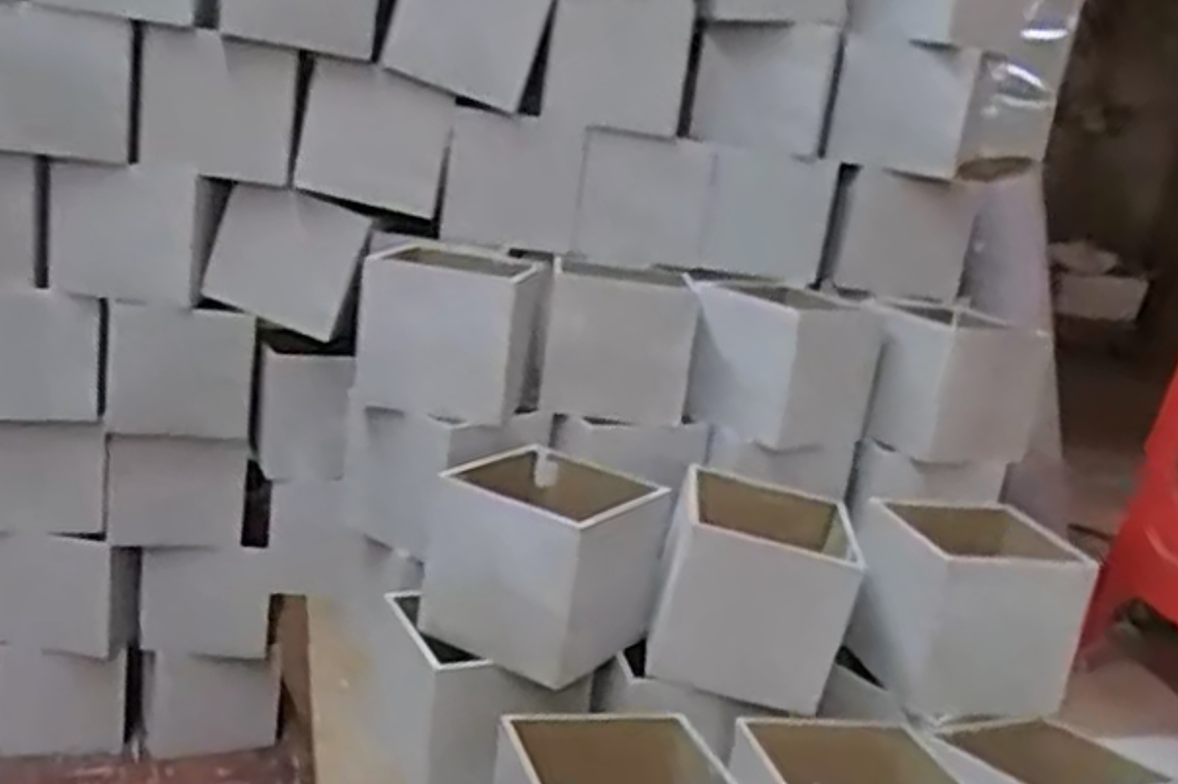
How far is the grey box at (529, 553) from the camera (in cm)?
78.5
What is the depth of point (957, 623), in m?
0.755
